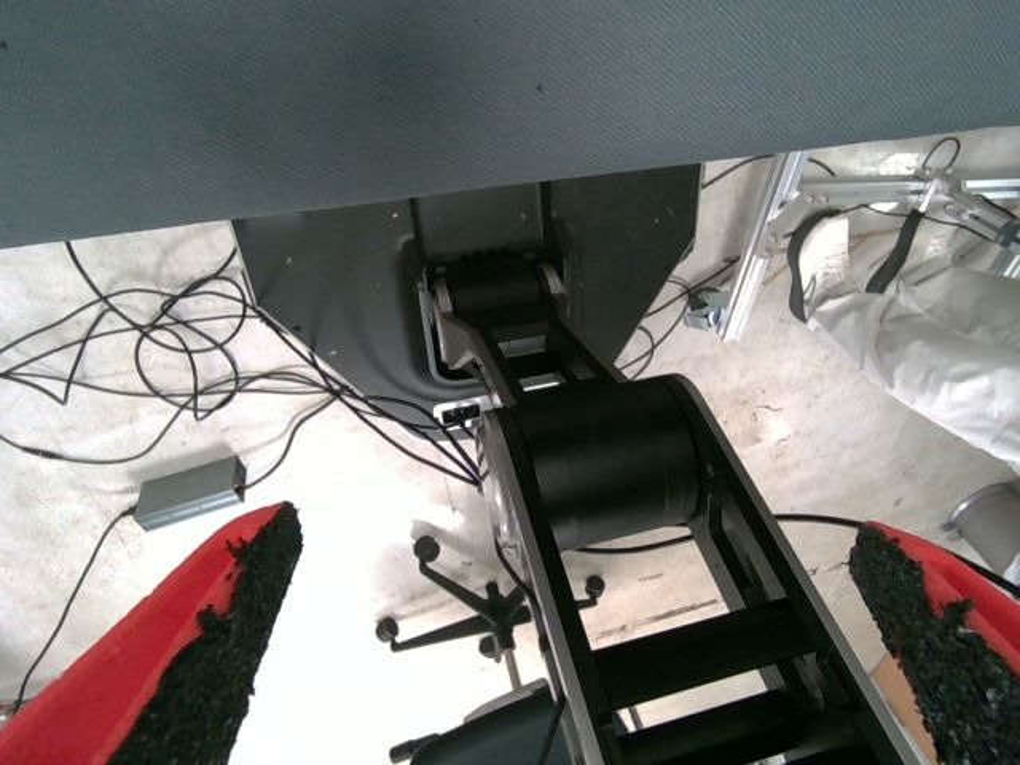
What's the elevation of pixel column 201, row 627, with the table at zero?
It's 4.2 in up.

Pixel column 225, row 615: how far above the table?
It's 4.1 in up.

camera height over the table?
The camera is at 6.0 in.

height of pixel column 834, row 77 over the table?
It's 0.0 in up.

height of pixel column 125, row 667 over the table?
Its height is 4.4 in.

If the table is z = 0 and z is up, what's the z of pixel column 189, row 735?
It's 4.5 in up.

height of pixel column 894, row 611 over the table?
It's 4.7 in up.

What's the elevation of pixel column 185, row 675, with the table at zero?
It's 4.4 in up.

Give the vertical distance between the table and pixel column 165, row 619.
It's 4.2 in up.

